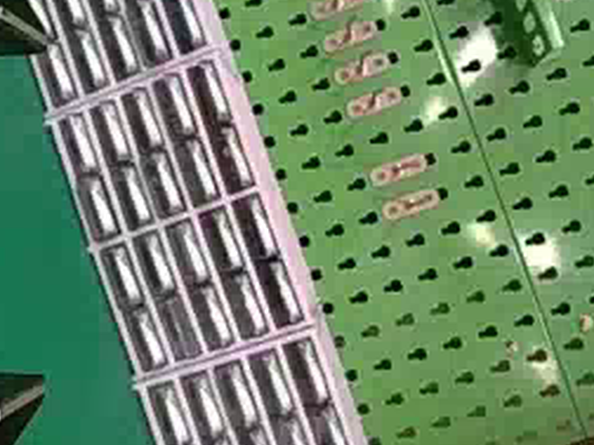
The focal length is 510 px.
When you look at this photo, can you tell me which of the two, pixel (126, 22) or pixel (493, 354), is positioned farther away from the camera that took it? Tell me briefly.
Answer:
Pixel (493, 354) is further away.
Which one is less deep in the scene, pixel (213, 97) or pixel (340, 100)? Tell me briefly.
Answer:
Pixel (213, 97) sits closer.
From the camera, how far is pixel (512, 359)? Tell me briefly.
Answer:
It's 697 mm away.
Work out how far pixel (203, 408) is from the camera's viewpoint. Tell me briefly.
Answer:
Close to 575 mm.
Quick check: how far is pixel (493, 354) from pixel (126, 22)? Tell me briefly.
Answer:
Roughly 634 mm in a straight line.
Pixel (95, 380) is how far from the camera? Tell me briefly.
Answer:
I'd say 525 mm.
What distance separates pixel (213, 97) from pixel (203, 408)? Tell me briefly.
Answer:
My estimate is 352 mm.
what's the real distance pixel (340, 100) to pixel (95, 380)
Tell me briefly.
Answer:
Close to 471 mm.
